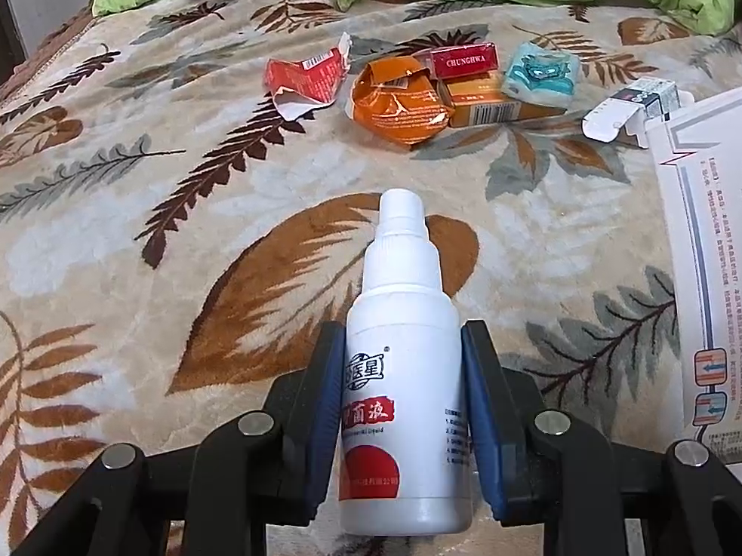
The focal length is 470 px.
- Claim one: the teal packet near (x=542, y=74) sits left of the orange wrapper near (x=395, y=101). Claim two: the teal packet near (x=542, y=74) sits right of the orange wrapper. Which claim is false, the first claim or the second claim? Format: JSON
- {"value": "the first claim"}
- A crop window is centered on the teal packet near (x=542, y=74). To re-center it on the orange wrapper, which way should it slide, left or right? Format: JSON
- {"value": "left"}
